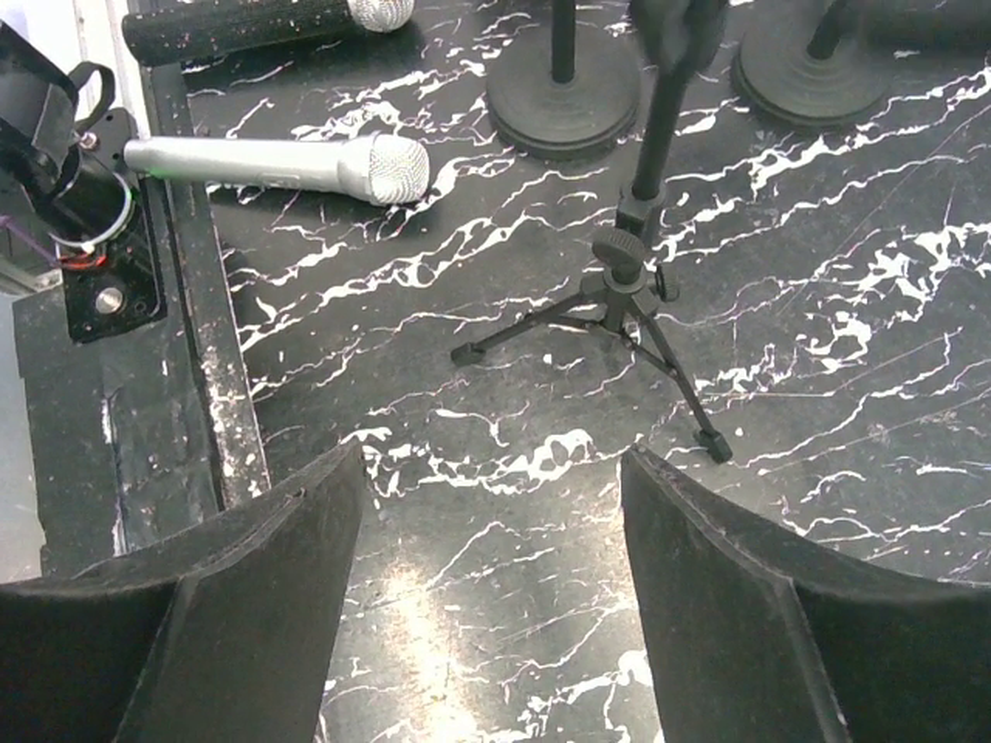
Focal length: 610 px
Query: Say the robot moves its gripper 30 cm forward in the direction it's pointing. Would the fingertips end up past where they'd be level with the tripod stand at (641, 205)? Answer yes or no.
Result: Yes.
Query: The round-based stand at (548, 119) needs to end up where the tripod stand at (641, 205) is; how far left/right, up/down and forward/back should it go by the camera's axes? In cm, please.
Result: Right 2.1 cm, down 11.5 cm and back 18.9 cm.
